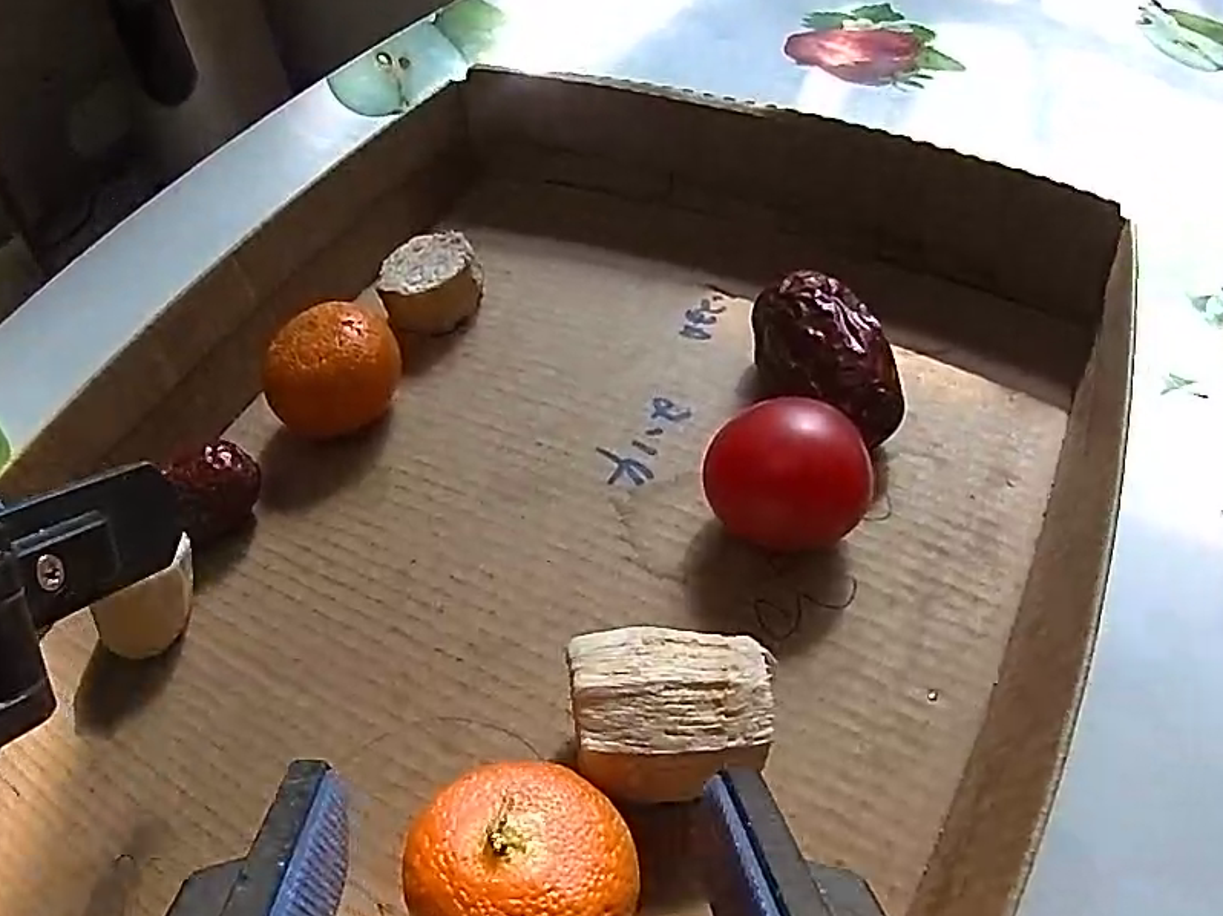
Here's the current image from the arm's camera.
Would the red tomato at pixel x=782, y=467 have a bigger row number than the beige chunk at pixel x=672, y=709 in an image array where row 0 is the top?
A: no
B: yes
A
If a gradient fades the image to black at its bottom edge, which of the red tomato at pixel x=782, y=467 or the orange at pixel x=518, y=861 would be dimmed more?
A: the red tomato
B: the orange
B
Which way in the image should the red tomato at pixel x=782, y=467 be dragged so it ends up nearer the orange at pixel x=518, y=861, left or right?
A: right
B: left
B
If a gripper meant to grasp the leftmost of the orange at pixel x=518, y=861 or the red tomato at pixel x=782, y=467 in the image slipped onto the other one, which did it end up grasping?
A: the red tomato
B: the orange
A
